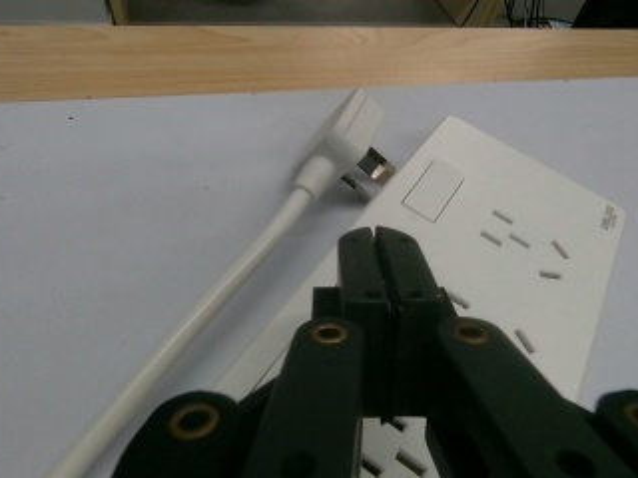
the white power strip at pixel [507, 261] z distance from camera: 148 mm
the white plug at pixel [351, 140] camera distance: 160 mm
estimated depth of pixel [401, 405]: 76 mm
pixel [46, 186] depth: 167 mm
